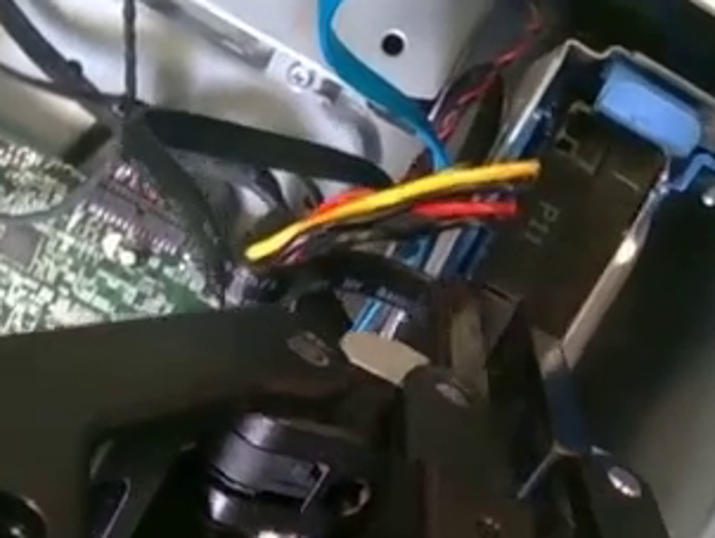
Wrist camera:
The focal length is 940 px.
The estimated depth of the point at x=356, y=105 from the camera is 30 cm.
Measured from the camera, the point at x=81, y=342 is 9 cm away.
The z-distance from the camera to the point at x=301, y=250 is 16 cm.
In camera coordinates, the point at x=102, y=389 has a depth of 9 cm.
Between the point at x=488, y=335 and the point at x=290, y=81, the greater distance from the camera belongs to the point at x=290, y=81.
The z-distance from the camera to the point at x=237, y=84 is 30 cm.
